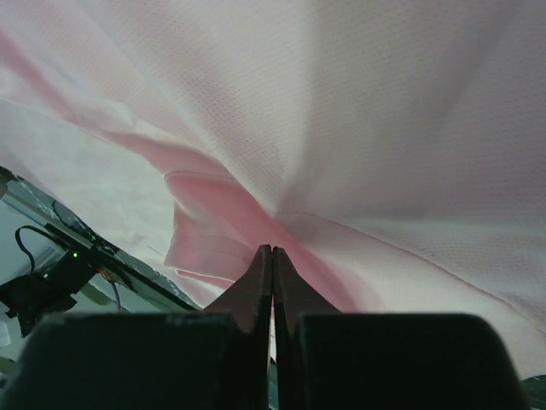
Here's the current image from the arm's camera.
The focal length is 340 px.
Query: Find the distance between the spot at (326, 196) and the pink cloth at pixel (357, 128). Use m.
Result: 0.038
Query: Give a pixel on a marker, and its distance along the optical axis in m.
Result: not in the image
